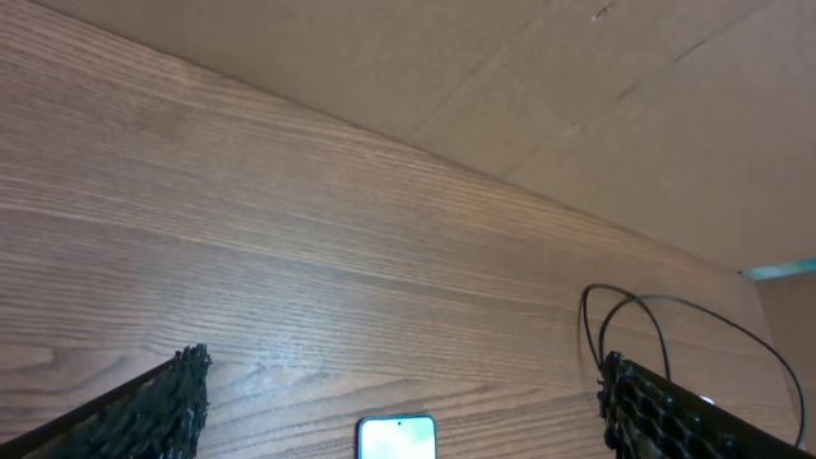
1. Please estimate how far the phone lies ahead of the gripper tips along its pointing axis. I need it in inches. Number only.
6.6
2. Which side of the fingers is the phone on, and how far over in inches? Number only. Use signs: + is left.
0.4
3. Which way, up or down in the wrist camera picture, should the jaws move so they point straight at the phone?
down
